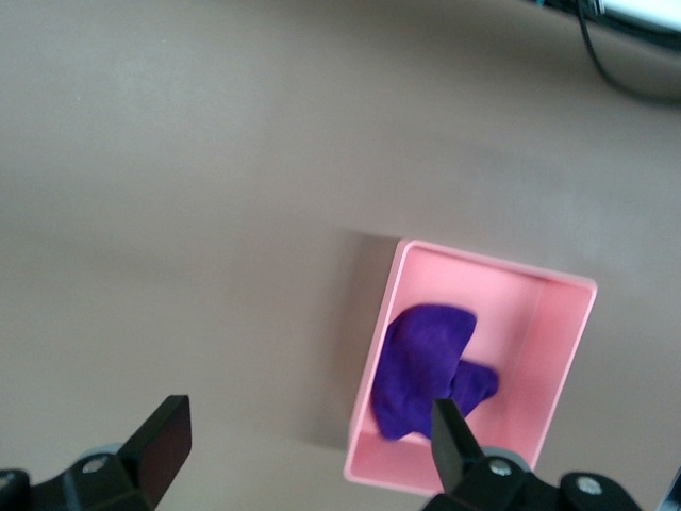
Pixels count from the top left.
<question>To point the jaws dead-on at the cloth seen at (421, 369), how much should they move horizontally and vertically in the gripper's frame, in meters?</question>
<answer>right by 0.124 metres and down by 0.143 metres</answer>
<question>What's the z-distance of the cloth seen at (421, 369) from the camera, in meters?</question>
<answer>0.570 metres</answer>
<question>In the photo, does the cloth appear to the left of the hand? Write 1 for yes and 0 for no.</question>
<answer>0</answer>
